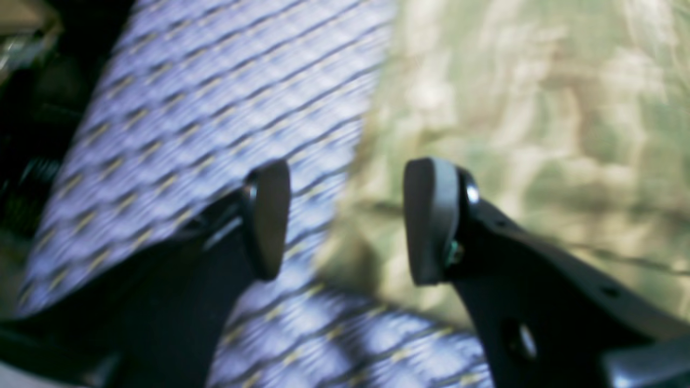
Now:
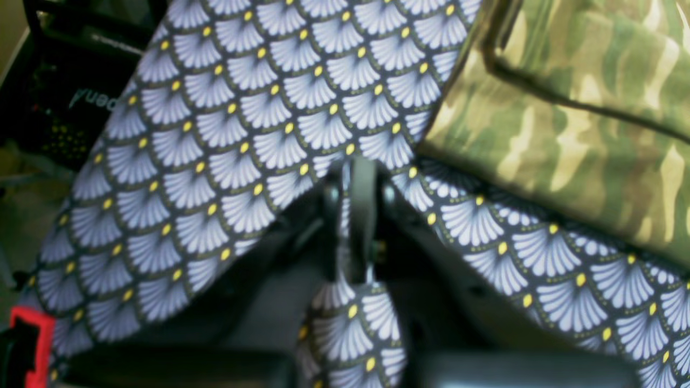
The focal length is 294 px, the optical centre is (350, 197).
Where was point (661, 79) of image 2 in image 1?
[511, 193]
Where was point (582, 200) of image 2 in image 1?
[447, 312]
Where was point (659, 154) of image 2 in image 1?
hidden
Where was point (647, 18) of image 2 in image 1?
[499, 136]
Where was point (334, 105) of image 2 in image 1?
hidden
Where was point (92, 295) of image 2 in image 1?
out of view
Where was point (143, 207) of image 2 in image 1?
hidden
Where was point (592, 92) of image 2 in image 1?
hidden
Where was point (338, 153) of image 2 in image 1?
hidden
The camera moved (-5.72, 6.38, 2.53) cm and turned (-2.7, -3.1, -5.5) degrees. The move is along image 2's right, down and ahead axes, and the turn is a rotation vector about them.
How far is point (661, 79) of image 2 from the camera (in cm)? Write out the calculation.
Same point in image 1: (511, 193)
Lens distortion: too large to triangulate
Depth by eye: about 15.7 cm
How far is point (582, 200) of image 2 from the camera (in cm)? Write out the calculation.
Same point in image 1: (447, 312)
Lens distortion: small
With the camera's turn undone = (447, 312) rotated by (2.7, 3.1, 5.5) degrees = (452, 308)
Parallax in x = 452 - 582 = -130 px
Pixels from centre = 452 - 350 = 102 px
Depth = (focal length * move right - pixels from centre * move ahead) / parallax = (294 * (-5.72) - 102 * 2.53) / (-130) = (-1681.68 - 258.06) / (-130) = -1939.74 / (-130) = 14.9 cm
